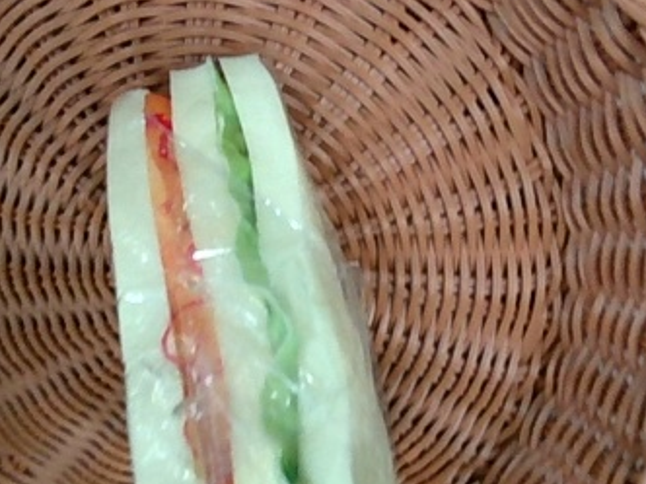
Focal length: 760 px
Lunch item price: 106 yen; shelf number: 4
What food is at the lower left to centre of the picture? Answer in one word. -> Sandwich
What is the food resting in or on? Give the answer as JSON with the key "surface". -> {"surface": "brown woven wicker basket"}
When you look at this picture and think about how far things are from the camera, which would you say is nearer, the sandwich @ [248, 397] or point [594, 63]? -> sandwich @ [248, 397]
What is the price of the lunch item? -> 106 yen
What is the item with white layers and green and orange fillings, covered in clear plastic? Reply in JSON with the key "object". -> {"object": "sandwich"}
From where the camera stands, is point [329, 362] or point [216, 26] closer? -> point [329, 362]
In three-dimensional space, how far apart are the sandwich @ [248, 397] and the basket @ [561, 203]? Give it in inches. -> 4.8
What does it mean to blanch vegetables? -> Boil briefly, then cool quickly
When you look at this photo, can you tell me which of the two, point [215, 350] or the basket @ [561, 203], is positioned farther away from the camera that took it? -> basket @ [561, 203]
